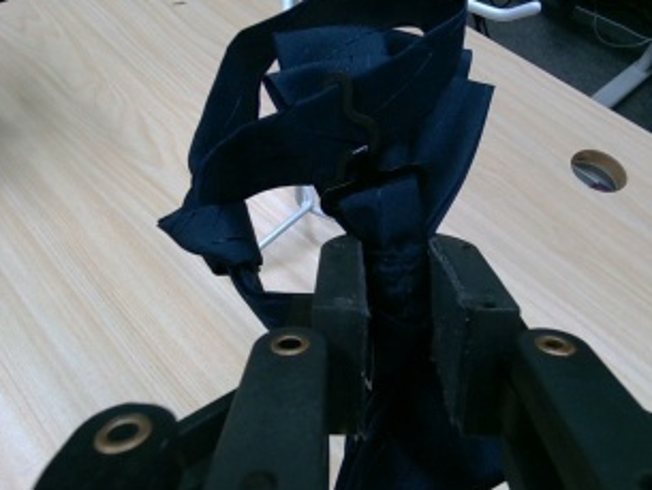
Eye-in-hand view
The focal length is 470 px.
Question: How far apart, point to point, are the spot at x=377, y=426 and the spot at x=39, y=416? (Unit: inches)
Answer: 10 inches

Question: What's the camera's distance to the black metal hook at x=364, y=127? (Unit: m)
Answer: 0.09 metres

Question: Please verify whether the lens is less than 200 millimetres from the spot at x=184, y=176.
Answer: no

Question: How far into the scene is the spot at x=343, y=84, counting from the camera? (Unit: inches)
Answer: 4 inches

